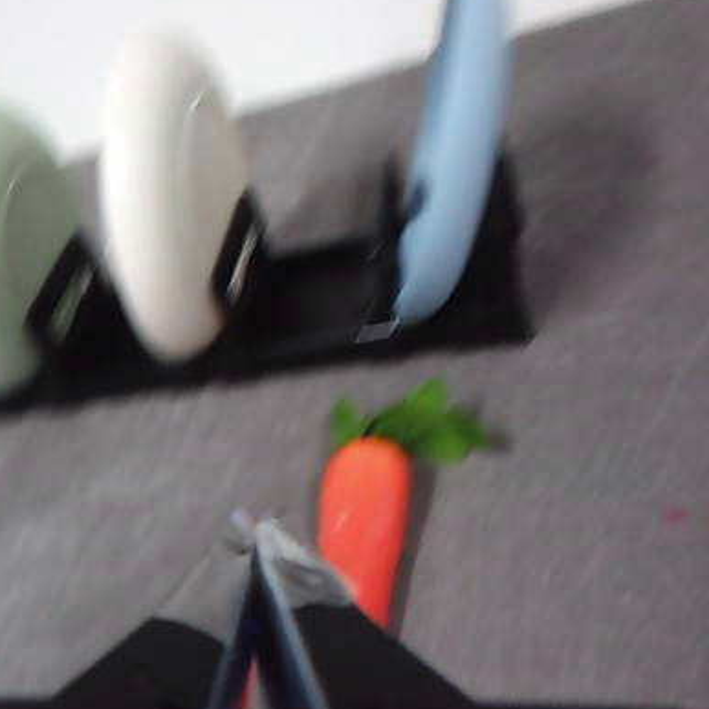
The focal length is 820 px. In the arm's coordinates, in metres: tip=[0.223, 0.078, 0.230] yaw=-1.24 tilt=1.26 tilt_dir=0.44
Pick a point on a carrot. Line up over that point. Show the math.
Carrot: pixel (365, 486)
Spot straight below the gripper: below the picture
Gap right in the picture: about -0.008 m
Gap up in the picture: about 0.177 m
Picture right, in the arm's axes = (cos(yaw), sin(yaw)) = (cos(-1.24), sin(-1.24)) = (0.325, -0.946)
Picture up, in the arm's axes = (-sin(yaw), cos(yaw)) = (0.946, 0.325)
Move = gap right * picture right + gap up * picture up = -0.008 * (0.325, -0.946) + 0.177 * (0.946, 0.325) = (0.165, 0.065) m
Goal = tip + move = (0.223, 0.078) + (0.165, 0.065) = (0.388, 0.143) m
Length of the move = sqrt(0.165^2 + 0.065^2) = 0.177 m
Lined up before moving (within 0.02 m)? 0.177 >= 0.02, so no
